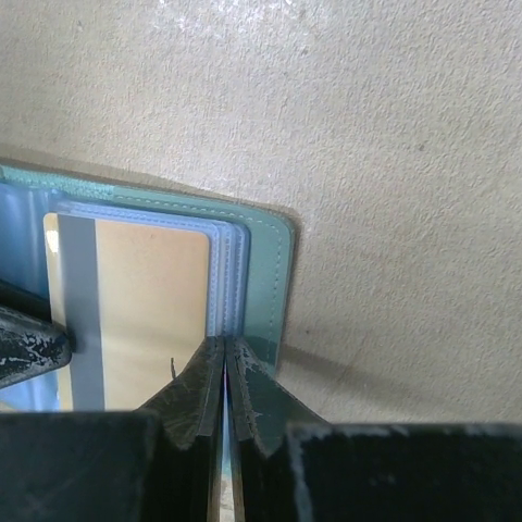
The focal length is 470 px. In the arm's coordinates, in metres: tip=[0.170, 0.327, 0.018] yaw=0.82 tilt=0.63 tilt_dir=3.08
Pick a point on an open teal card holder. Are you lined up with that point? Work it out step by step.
Open teal card holder: pixel (266, 273)
Spot straight below the gripper: (240, 336)
Gap right in the picture ≈ 0.009 m
Gap up in the picture ≈ 0.025 m
Picture right, in the arm's axes = (cos(yaw), sin(yaw)) = (cos(0.82), sin(0.82)) = (0.682, 0.731)
Picture up, in the arm's axes = (-sin(yaw), cos(yaw)) = (-0.731, 0.682)
Move = gap right · picture right + gap up · picture up = 0.009 · (0.682, 0.731) + 0.025 · (-0.731, 0.682) = (-0.012, 0.024) m
Target = tip + move = (0.170, 0.327) + (-0.012, 0.024) = (0.158, 0.351) m
Distance to move = √((-0.012)² + 0.024²) = 0.027 m
Lined up (within 0.02 m)? 0.027 ≥ 0.02, so no
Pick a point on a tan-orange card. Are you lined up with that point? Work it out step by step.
Tan-orange card: pixel (149, 295)
Spot straight below the gripper: (240, 336)
Gap right in the picture ≈ -0.025 m
Gap up in the picture ≈ 0.016 m
Picture right, in the arm's axes = (cos(yaw), sin(yaw)) = (cos(0.82), sin(0.82)) = (0.682, 0.731)
Picture up, in the arm's axes = (-sin(yaw), cos(yaw)) = (-0.731, 0.682)
Move = gap right · picture right + gap up · picture up = -0.025 · (0.682, 0.731) + 0.016 · (-0.731, 0.682) = (-0.029, -0.007) m
Target = tip + move = (0.170, 0.327) + (-0.029, -0.007) = (0.141, 0.320) m
Distance to move = √((-0.029)² + (-0.007)²) = 0.030 m
Lined up (within 0.02 m)? 0.030 ≥ 0.02, so no
